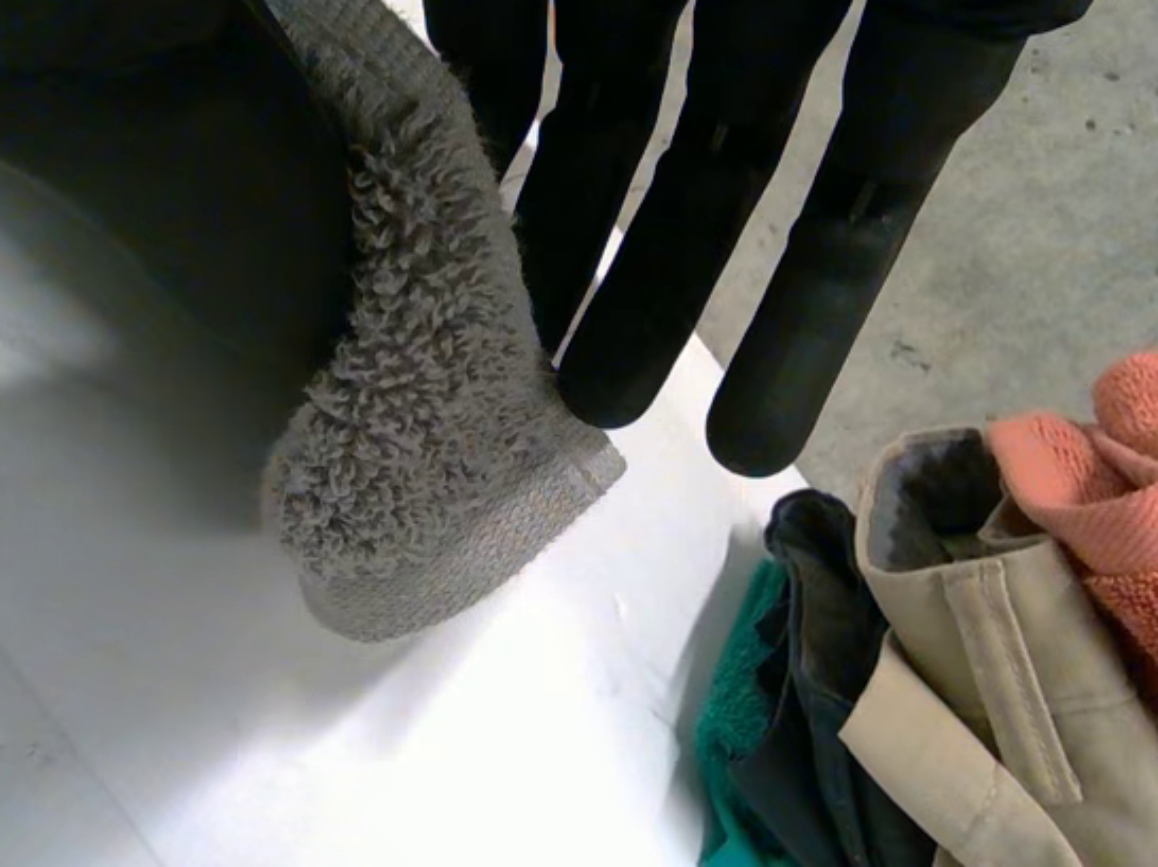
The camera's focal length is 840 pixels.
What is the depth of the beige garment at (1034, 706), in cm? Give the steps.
Real size ≈ 3.5 cm
Edges: (982, 743), (1114, 651)
Size in pixels = sqrt((1114 - 982)^2 + (743 - 651)^2) = 161 px
Distance from the camera = focal length * real size / size in pixels = 840 * 3.5 / 161 = 18.3 cm
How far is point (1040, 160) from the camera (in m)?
0.506
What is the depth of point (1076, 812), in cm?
18.0
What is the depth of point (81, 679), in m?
0.138
